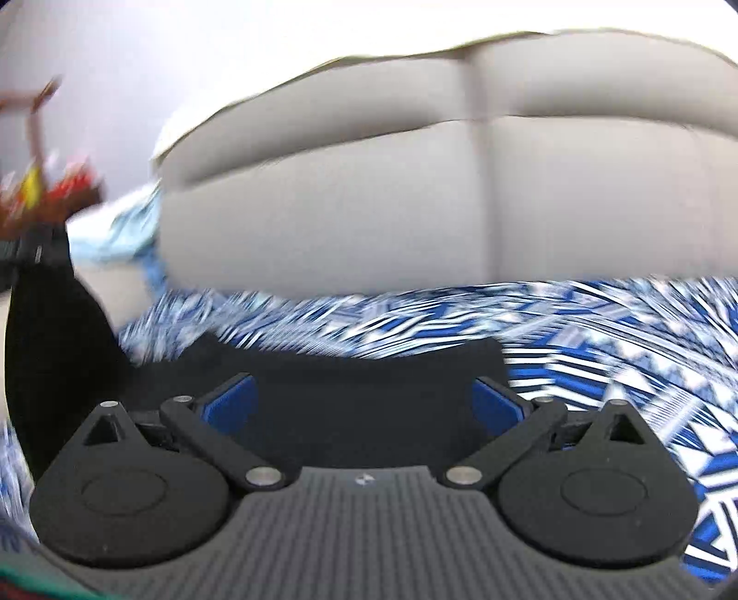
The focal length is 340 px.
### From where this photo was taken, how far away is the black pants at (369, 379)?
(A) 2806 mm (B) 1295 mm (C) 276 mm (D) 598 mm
(C)

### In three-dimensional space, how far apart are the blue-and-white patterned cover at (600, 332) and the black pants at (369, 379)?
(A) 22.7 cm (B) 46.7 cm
(A)

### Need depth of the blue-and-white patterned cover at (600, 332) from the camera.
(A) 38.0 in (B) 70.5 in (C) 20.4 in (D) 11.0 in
(D)

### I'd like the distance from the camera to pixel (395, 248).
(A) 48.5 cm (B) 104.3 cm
(A)

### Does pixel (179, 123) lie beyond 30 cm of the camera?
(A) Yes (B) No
(A)

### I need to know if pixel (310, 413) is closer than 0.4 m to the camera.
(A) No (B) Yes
(B)

